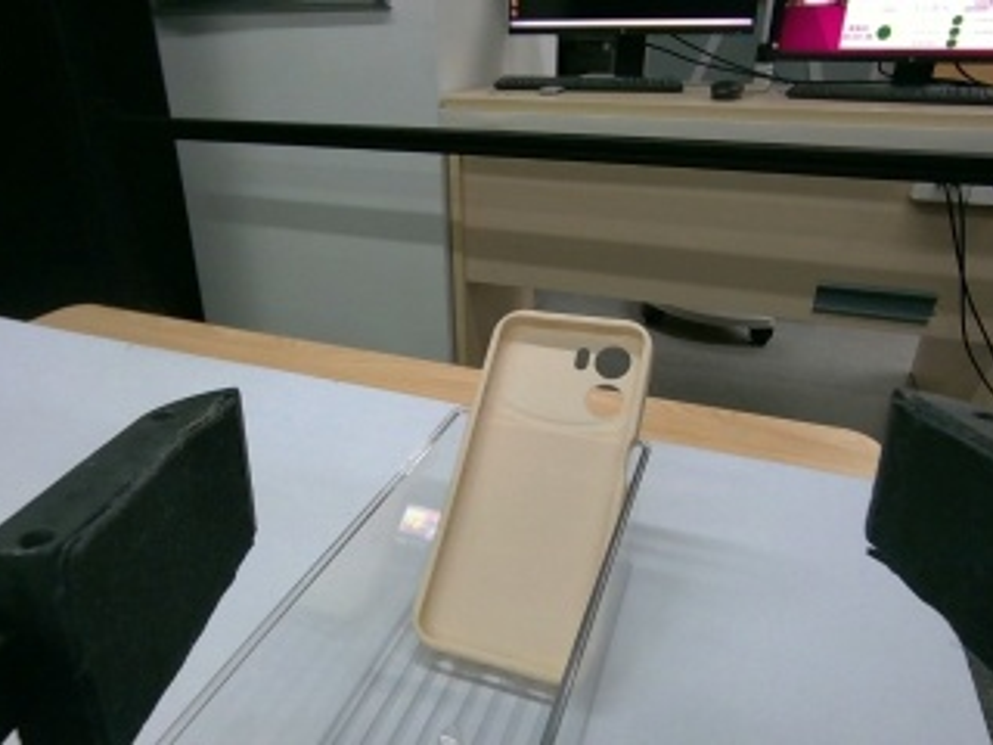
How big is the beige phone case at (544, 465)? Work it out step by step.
Actual size ≈ 16.6 cm
Edge pixels: (488, 662), (587, 319)
Size in pixels = √((587 - 488)² + (662 - 319)²) = 357 px
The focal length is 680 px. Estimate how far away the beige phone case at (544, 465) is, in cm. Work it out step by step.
Distance = focal length · actual size / size in pixels = 680 · 16.6 / 357 = 31.6 cm
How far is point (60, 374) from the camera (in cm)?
53.9
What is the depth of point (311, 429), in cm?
46.3
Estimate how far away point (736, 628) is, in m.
0.303
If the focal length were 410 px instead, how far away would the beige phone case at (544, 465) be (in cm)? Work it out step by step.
Distance = focal length · actual size / size in pixels = 410 · 16.6 / 357 = 19.1 cm
